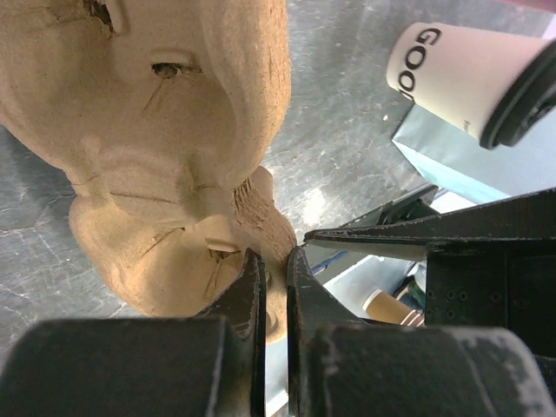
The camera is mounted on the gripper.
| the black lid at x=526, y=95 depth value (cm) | 23.3 |
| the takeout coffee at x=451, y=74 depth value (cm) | 27.1 |
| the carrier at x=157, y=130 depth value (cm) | 11.7 |
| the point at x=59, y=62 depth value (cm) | 11.7 |
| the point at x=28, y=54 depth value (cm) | 10.9 |
